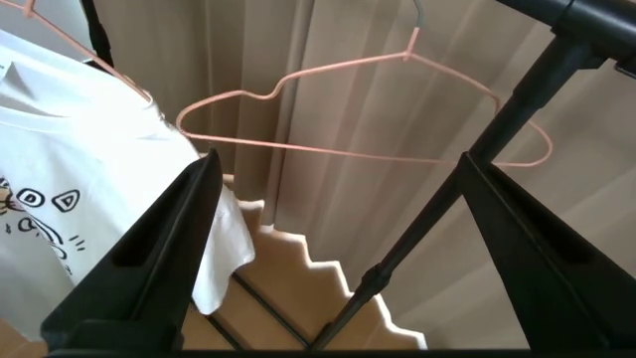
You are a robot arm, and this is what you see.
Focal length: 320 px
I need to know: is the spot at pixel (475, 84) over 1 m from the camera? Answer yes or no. No.
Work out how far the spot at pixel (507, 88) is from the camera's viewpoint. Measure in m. Close to 0.519 m.
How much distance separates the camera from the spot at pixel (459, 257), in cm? That's 84.5 cm.
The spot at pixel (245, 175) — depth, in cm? It's about 127.5 cm away.
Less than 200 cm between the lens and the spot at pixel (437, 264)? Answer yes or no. Yes.
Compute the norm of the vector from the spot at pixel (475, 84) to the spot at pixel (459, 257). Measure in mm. They're about 498 mm apart.
